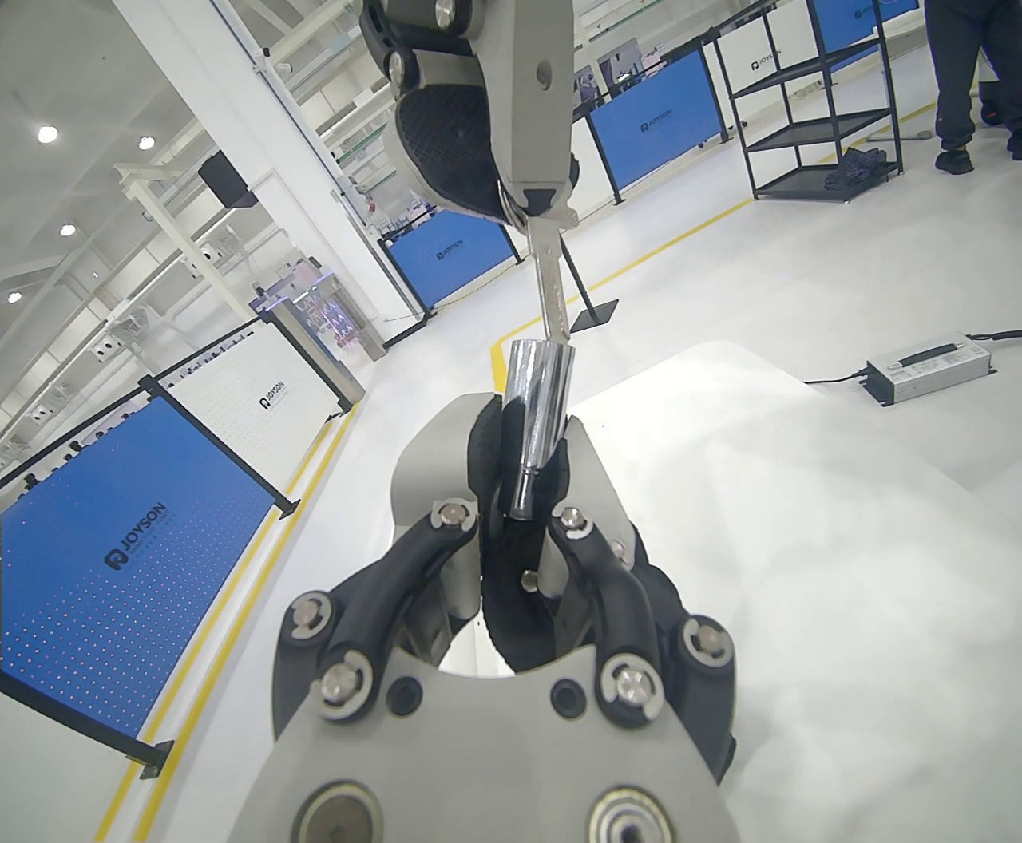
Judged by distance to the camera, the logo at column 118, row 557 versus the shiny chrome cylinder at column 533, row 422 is farther.
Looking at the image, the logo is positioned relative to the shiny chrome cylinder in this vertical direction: down.
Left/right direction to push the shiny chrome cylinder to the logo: left.
